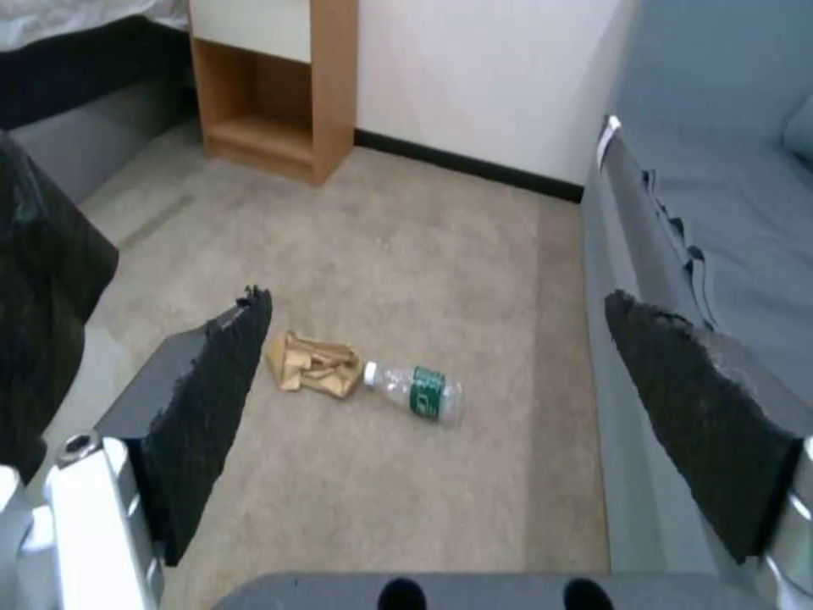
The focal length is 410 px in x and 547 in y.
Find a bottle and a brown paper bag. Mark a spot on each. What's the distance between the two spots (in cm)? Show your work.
Bottle: pixel (419, 388), depth ≈ 71.8 cm
Brown paper bag: pixel (326, 367), depth ≈ 75.6 cm
Difference in the image plane ≈ 17.2 cm
Depth difference = 75.6 − 71.8 = 3.8 cm
Total distance = √(difference in the image plane² + depth difference²) = √(17.2² + 3.8²) = 17.6 cm
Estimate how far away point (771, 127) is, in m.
1.001
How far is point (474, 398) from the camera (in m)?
0.786
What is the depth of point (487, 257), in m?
1.123
